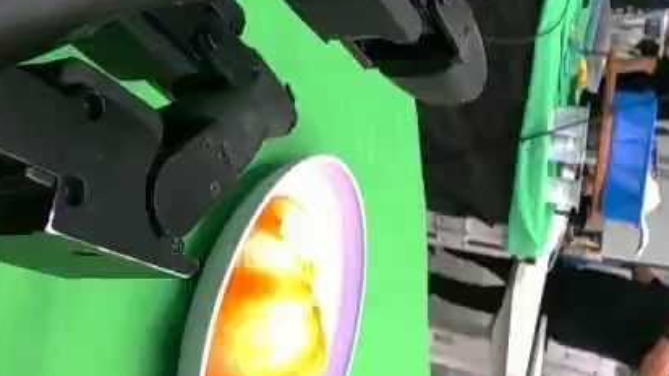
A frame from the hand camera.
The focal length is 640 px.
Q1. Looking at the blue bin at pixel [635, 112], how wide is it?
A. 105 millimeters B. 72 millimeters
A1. B.

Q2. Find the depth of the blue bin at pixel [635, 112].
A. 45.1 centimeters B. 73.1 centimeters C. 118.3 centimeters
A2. C.

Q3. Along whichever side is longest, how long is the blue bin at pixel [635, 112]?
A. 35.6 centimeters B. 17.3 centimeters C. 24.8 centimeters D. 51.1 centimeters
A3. C.

